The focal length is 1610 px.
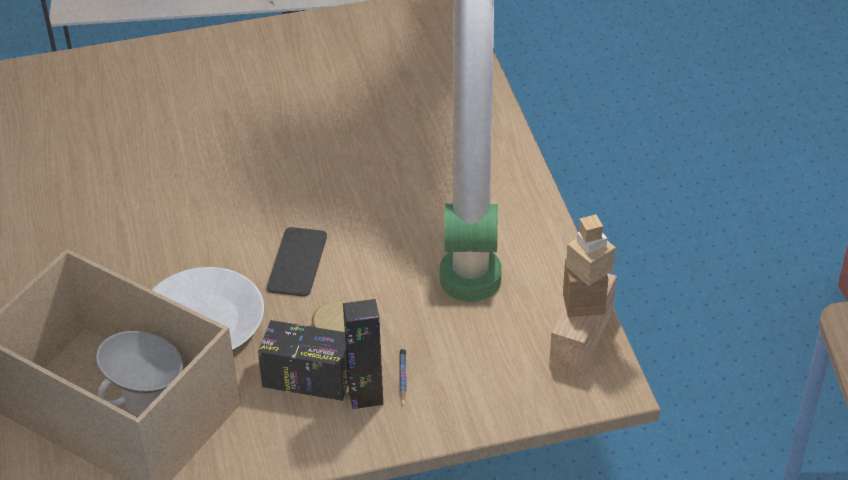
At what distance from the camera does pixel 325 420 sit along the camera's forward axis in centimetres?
236.5

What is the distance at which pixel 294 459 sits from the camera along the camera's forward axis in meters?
2.31

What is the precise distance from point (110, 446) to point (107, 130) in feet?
2.52

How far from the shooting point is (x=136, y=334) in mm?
2324

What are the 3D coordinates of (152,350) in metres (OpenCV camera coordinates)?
(-0.392, 0.159, 2.328)

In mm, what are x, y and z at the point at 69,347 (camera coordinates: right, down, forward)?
(-542, 164, 2468)

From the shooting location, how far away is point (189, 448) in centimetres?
230.1

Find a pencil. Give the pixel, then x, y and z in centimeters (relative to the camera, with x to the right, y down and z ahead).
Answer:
[402, 374], at (-3.2, 20.1, 241.3)

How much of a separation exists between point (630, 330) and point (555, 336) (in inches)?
37.62

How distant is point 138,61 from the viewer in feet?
9.73

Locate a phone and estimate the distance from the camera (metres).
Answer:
(297, 261), 2.585 metres

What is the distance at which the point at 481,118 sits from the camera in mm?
2358

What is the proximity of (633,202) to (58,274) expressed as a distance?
156.7 cm

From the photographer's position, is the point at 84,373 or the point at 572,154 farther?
the point at 572,154

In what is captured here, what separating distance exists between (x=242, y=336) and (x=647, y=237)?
1.29m

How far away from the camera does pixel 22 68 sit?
9.697 feet

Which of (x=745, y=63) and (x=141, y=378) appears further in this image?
(x=745, y=63)

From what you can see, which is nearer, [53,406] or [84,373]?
[53,406]

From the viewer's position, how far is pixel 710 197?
11.755ft
